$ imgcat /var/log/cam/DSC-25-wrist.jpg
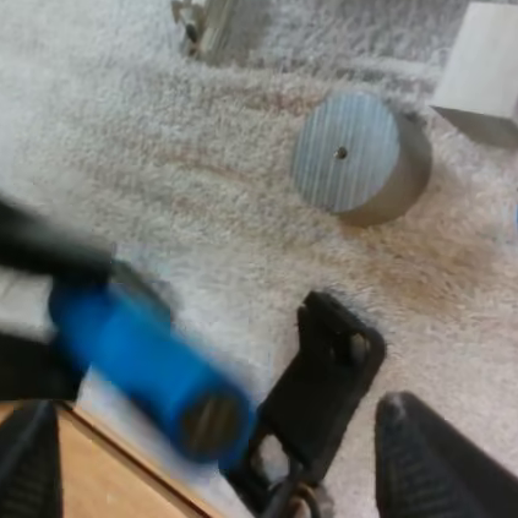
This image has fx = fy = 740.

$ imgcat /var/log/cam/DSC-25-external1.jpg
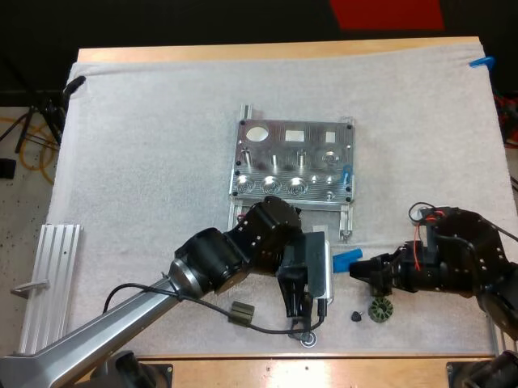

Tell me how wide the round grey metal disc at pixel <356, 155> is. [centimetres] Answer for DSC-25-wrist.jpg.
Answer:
5.6
